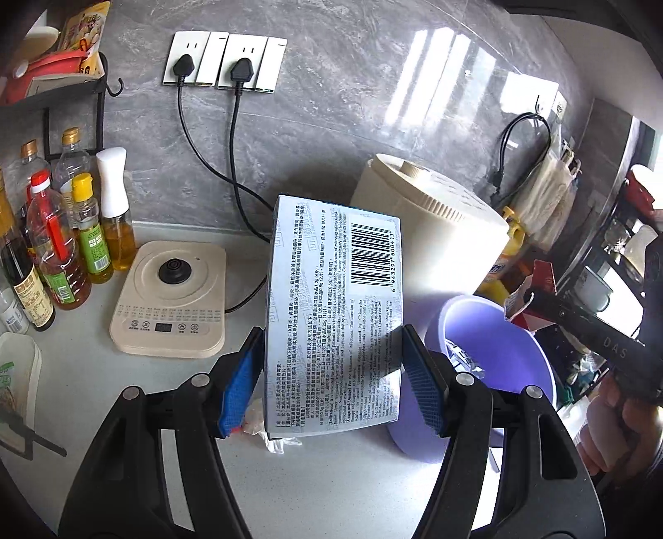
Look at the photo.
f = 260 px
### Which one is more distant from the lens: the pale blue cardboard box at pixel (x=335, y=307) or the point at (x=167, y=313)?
the point at (x=167, y=313)

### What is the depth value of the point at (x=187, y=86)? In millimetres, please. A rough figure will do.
about 263 millimetres

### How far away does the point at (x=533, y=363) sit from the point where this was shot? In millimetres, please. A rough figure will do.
about 241 millimetres

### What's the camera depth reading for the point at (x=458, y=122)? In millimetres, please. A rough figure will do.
about 388 millimetres

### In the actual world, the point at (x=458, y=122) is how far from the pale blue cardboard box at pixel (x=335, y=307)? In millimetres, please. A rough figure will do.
about 473 millimetres

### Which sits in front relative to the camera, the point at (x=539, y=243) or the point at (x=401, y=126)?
the point at (x=401, y=126)

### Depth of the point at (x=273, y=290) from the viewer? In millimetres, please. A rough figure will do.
about 100 millimetres

